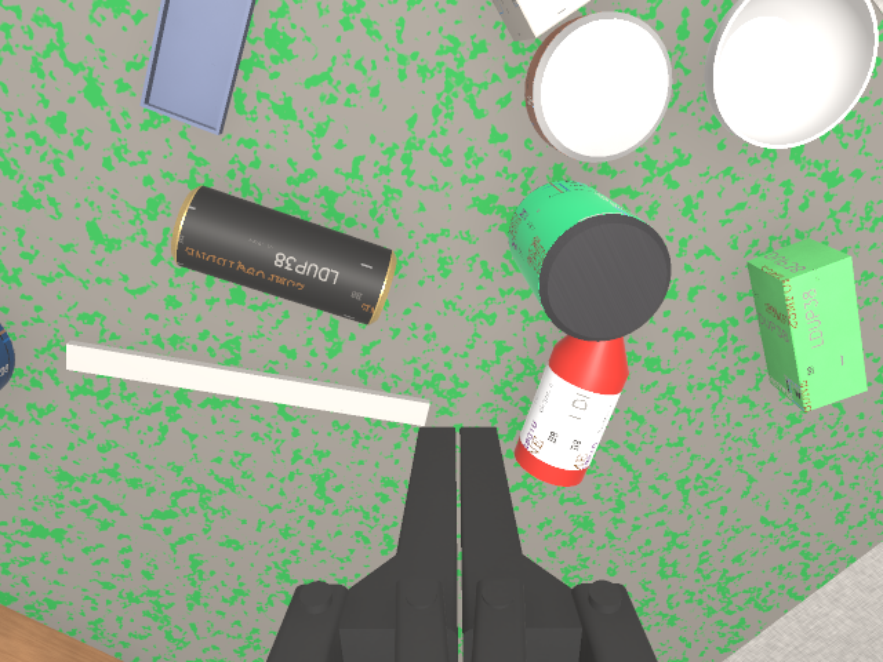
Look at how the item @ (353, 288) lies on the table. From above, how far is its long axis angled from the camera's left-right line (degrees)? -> 21°
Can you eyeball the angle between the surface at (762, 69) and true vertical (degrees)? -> 90°
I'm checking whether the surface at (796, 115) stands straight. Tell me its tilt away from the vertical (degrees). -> 35°
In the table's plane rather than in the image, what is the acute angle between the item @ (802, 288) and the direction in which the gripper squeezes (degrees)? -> 70°
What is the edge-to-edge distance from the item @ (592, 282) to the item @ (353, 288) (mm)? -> 78 mm
